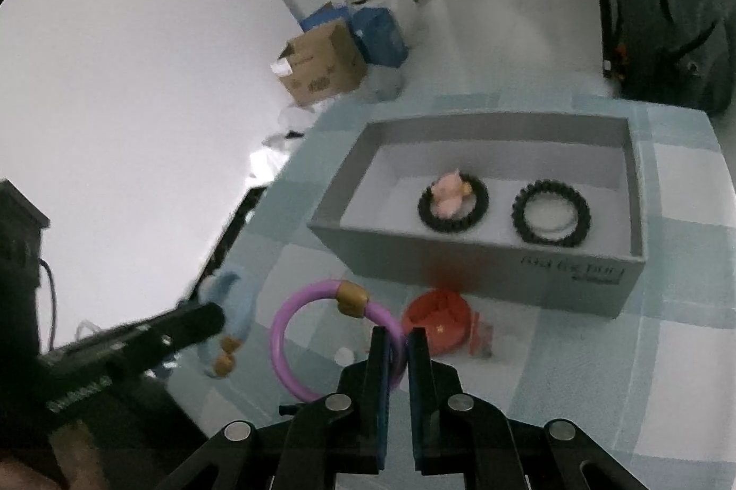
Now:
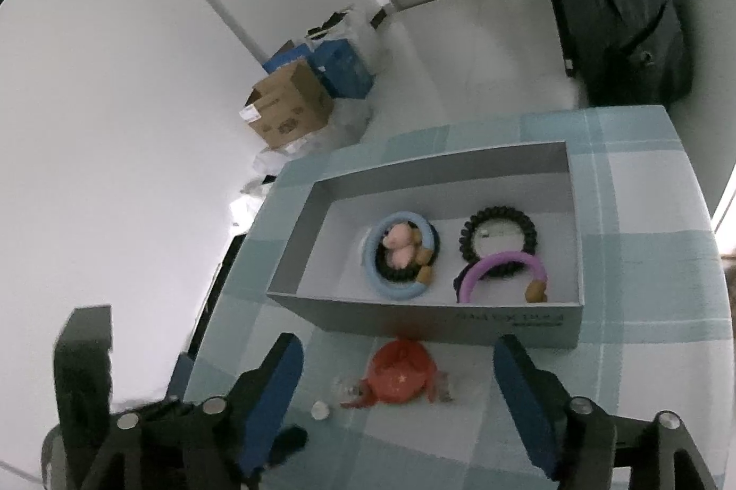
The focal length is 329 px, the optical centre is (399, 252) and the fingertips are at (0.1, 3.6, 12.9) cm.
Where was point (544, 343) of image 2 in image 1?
[590, 306]
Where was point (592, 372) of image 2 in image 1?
[632, 341]
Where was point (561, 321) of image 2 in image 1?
[620, 279]
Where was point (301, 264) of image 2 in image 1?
[345, 199]
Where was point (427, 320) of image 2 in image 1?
[479, 265]
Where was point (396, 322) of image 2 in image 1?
[443, 264]
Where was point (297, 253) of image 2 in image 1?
[343, 187]
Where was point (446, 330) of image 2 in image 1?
[495, 282]
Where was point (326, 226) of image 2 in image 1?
[373, 167]
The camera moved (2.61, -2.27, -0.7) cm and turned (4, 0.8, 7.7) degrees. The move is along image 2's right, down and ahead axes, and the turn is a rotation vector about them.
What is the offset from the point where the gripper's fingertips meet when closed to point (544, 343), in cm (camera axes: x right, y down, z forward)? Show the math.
In image 1: (590, 306)
Lens distortion: too large to triangulate
Depth by eye ≈ 15.6 cm
Right of the camera ≈ 7.6 cm
Down from the camera ≈ 4.8 cm
From the fingertips = (right, down, depth) − fingertips = (7.6, 4.8, 15.6) − (0.1, 3.6, 12.9) = (7.5, 1.2, 2.7) cm
If I closed now, would that point be between the fingertips? no
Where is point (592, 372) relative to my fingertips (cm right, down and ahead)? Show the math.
In image 1: (632, 341)
Lens distortion: too large to triangulate
Depth by eye ≈ 14.5 cm
Right of the camera ≈ 10.3 cm
Down from the camera ≈ 6.4 cm
From the fingertips = (right, down, depth) − fingertips = (10.3, 6.4, 14.5) − (0.1, 3.6, 12.9) = (10.2, 2.8, 1.6) cm
If I closed now, would that point be between the fingertips? no
